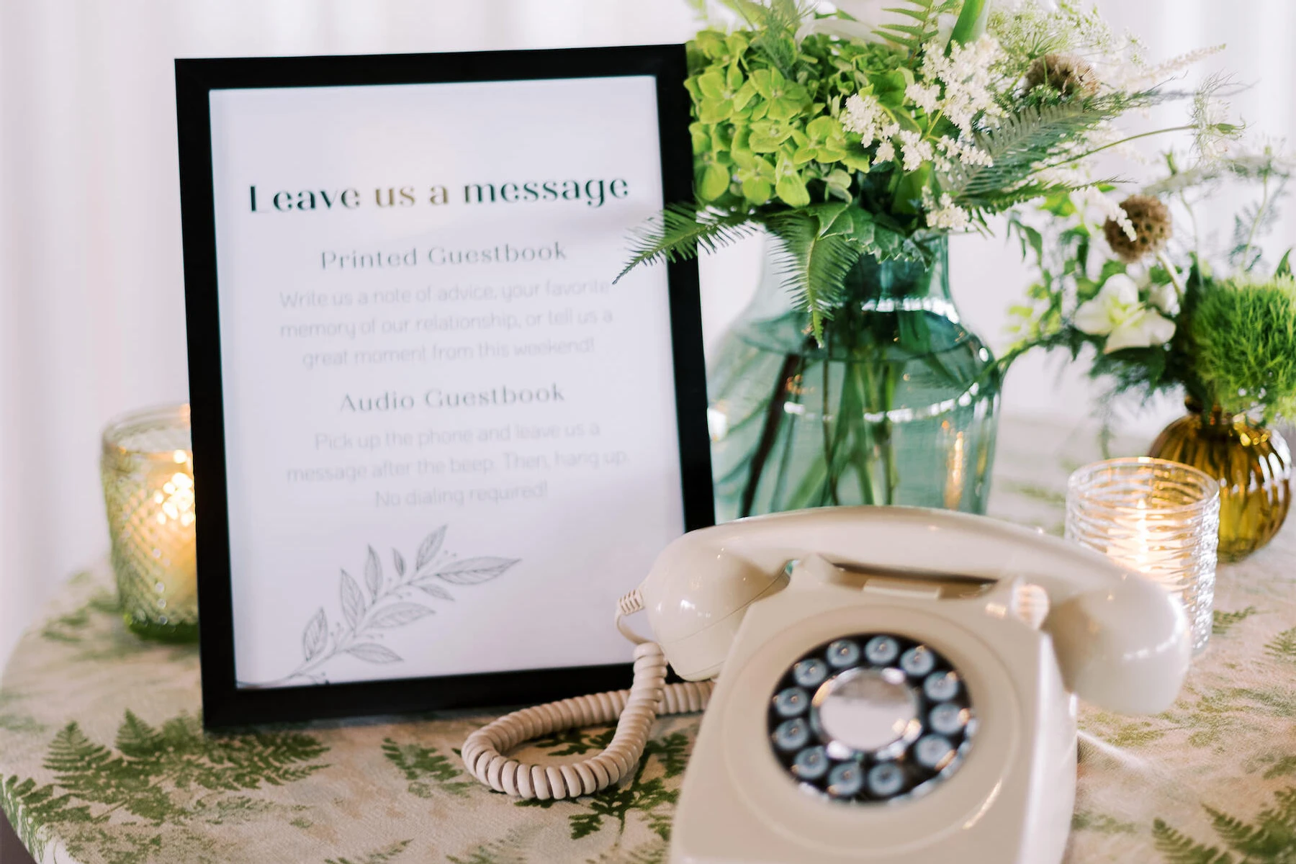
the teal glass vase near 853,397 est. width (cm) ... 13.2
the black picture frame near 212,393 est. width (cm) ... 23.2
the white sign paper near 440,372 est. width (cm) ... 19.4
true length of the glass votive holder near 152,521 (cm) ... 10.4
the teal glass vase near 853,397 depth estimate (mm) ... 791
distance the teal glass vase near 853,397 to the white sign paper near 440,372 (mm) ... 182
